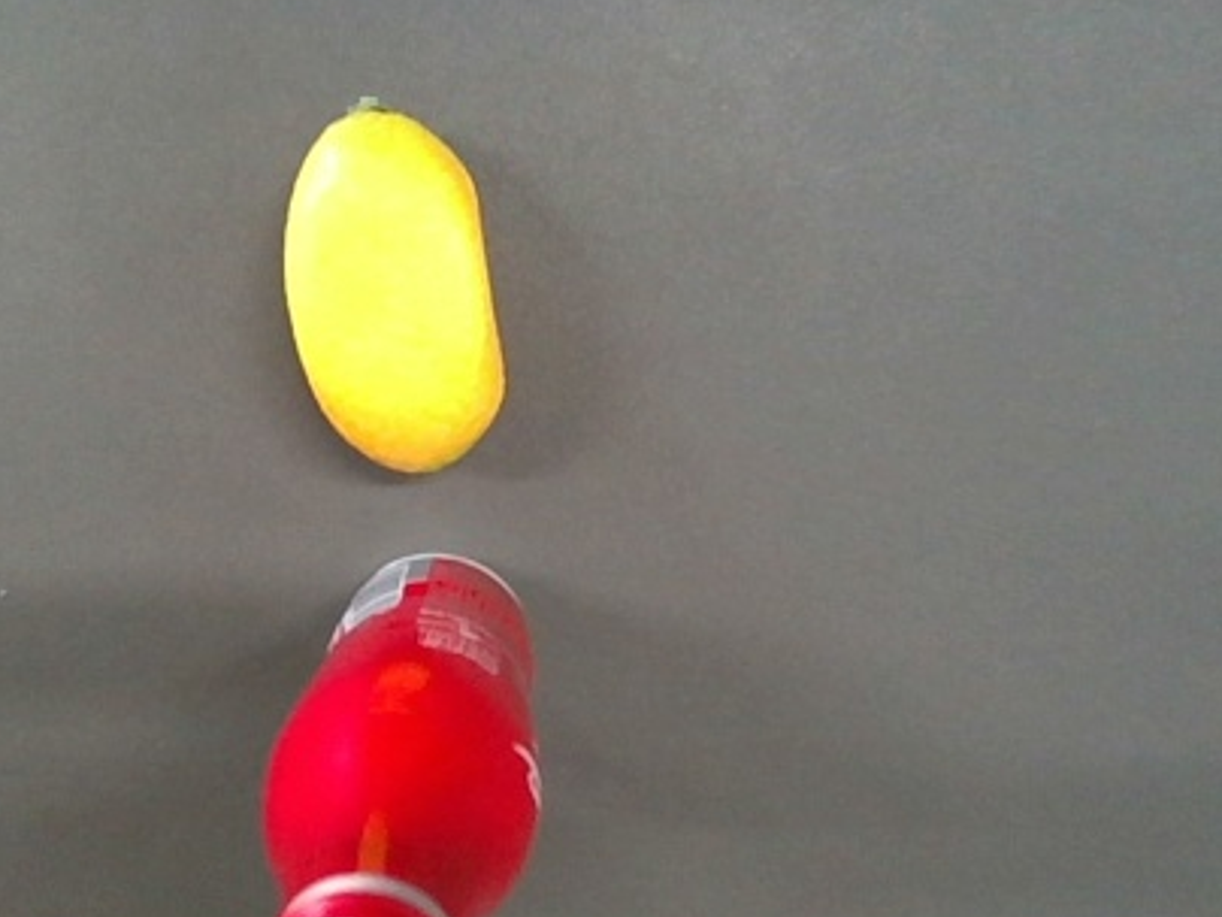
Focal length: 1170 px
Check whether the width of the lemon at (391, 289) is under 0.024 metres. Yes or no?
No

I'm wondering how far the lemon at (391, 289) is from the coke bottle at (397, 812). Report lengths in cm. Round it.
12

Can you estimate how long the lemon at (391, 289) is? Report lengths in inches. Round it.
3

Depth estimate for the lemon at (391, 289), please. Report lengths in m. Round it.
0.26

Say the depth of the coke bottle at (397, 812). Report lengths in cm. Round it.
18

